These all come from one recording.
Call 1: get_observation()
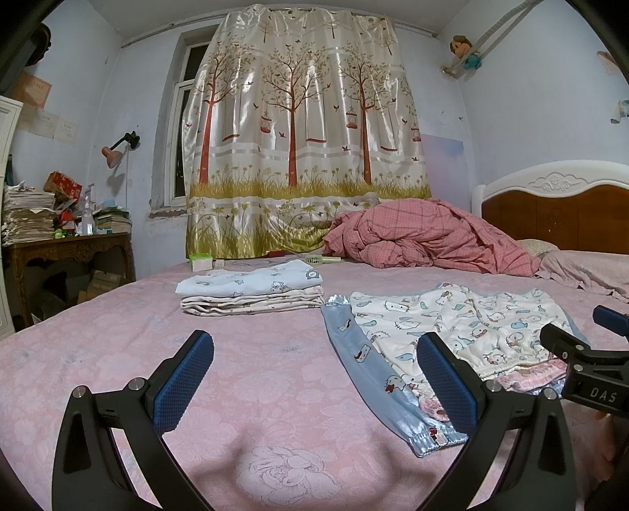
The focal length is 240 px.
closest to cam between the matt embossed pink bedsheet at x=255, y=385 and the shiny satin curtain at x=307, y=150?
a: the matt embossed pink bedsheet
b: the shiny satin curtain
a
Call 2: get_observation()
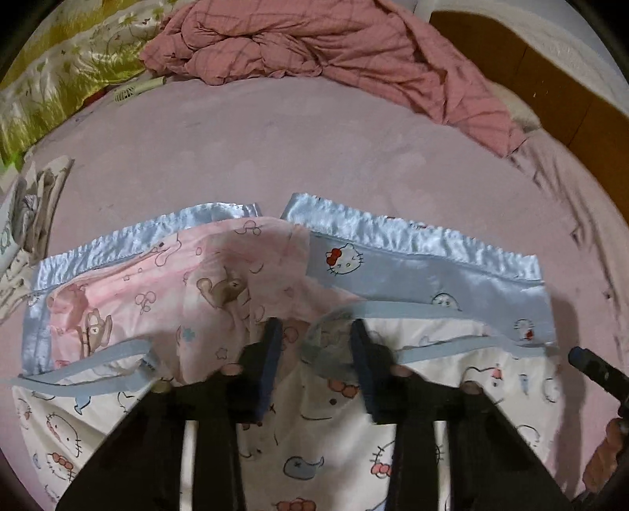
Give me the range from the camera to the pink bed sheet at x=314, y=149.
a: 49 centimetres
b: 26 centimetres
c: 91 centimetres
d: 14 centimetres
b
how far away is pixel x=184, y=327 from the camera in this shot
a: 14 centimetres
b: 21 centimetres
a
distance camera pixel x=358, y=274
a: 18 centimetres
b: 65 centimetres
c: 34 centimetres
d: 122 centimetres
a
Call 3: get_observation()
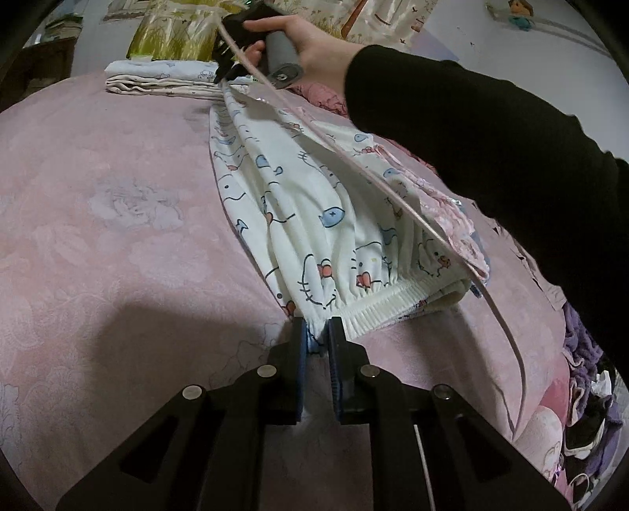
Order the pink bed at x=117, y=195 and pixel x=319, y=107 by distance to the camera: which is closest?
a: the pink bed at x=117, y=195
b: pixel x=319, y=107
a
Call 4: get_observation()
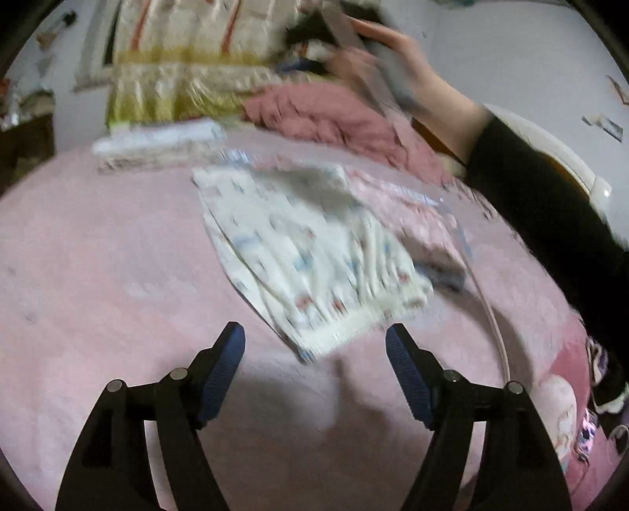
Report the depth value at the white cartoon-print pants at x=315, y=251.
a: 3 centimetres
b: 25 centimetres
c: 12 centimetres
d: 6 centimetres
b
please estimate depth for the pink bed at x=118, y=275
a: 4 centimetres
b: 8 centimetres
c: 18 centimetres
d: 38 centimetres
c
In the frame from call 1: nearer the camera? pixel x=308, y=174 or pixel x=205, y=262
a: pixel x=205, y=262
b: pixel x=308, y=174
a
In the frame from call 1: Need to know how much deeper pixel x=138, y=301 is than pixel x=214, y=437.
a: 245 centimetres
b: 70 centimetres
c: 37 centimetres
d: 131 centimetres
c
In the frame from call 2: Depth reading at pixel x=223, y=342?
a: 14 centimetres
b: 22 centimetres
a
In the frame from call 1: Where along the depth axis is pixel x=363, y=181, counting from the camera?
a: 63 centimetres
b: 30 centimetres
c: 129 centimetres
c
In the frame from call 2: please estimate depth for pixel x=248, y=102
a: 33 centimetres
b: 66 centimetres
a
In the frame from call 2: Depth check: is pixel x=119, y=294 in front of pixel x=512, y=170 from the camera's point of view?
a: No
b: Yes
b
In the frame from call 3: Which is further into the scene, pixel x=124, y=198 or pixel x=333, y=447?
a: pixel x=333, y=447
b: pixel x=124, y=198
b
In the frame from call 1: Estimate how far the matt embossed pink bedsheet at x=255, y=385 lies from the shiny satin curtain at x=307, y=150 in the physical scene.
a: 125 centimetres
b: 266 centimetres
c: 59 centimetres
a
